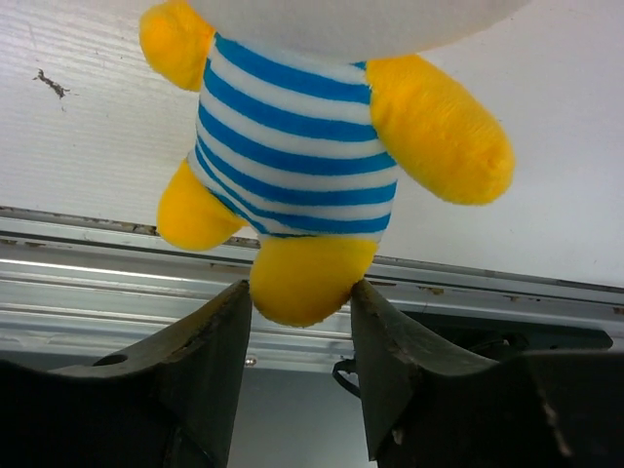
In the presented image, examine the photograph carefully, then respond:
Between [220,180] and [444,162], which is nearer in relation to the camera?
[444,162]

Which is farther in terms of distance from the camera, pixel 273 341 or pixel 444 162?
pixel 273 341

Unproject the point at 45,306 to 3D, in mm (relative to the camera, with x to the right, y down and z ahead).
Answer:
(-176, 46, 250)

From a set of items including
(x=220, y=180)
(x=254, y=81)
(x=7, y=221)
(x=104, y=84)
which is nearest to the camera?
(x=254, y=81)

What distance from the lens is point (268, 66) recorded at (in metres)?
0.106

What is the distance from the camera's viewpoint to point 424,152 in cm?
10.8

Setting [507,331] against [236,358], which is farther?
[507,331]

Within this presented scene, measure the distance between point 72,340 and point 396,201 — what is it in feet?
0.801

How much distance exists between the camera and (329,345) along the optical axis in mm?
294

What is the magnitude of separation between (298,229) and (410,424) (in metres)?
0.077

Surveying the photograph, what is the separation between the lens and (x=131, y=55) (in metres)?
0.161

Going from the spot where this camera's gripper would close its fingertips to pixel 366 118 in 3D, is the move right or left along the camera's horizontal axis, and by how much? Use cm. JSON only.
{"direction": "right", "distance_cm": 2.0}

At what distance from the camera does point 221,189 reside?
13.8 cm

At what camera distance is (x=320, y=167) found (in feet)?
0.381

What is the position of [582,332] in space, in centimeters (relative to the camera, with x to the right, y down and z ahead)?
(22.2, 7.9, 31.5)

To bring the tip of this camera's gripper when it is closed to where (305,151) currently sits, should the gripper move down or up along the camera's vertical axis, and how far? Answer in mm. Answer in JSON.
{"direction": "up", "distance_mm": 44}

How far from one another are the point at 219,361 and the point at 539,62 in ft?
0.613

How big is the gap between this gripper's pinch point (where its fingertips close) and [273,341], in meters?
0.152

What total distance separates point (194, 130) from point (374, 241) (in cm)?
10.5

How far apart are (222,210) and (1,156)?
126 mm

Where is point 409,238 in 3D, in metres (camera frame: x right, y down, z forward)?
(0.058, 0.001, 0.236)

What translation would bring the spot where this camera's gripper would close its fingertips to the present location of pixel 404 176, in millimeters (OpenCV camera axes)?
(54, -52, 60)

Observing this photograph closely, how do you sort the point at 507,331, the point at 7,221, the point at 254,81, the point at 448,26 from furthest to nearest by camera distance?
the point at 507,331
the point at 7,221
the point at 254,81
the point at 448,26

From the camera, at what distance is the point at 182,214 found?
5.91 inches

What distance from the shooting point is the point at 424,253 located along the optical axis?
9.66 inches

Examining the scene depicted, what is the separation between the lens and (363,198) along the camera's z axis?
124mm
